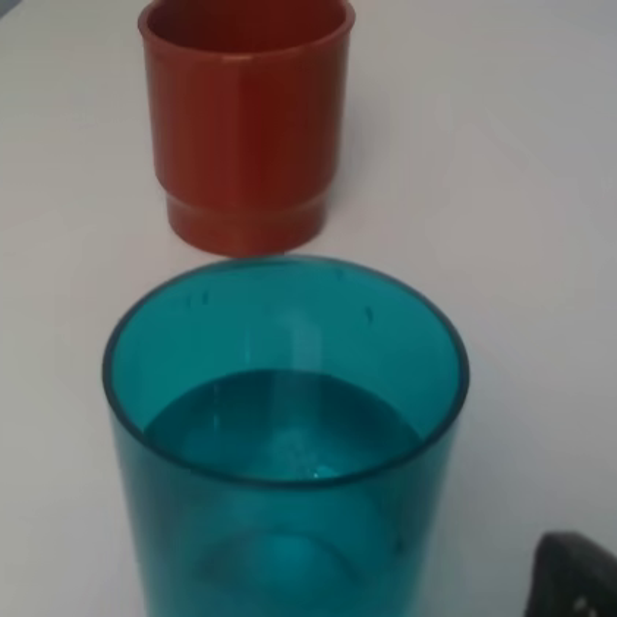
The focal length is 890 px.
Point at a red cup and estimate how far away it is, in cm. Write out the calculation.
Position in the image: (230, 154)
Edges: (153, 128), (339, 128)
Apparent span = 339 - 153 = 186 px
True span ≈ 6.8 cm
Depth = focal length × true span / apparent span = 890 × 6.8 / 186 = 32.5 cm
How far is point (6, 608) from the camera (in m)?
0.22
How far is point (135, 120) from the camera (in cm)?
44.1
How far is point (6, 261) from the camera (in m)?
0.35
